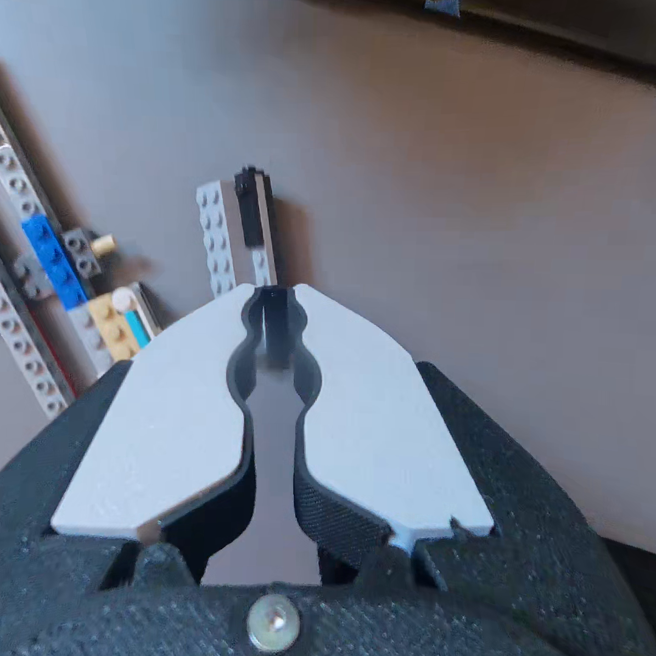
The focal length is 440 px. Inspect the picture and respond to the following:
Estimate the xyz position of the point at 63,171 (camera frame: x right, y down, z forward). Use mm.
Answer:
(-96, -56, 147)

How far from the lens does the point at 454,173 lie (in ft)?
0.608

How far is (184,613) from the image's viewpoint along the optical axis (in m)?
0.049

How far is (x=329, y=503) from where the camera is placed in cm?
6.9

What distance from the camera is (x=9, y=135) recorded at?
133 millimetres

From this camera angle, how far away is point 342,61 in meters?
0.167

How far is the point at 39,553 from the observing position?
56mm

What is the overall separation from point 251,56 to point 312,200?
5.6 centimetres

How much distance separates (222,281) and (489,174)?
0.118 metres

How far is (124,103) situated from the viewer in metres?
0.149

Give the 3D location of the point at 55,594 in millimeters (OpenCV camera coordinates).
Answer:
(-35, 34, 52)

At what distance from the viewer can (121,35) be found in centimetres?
14.5

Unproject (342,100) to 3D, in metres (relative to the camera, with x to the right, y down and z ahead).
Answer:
(0.003, -0.087, 0.169)

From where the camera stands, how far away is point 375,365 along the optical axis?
0.318ft
